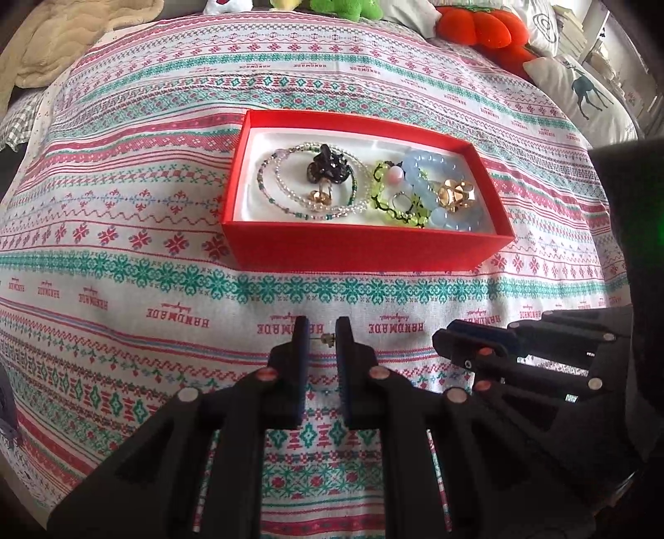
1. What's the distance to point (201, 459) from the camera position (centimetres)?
5.0 cm.
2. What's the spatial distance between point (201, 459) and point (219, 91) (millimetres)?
276 mm.
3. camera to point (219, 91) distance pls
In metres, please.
0.196 m.
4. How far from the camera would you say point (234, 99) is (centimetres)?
19.5 cm.
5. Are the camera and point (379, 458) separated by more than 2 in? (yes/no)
Yes.
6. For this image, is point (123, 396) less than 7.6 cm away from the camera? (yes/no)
No.
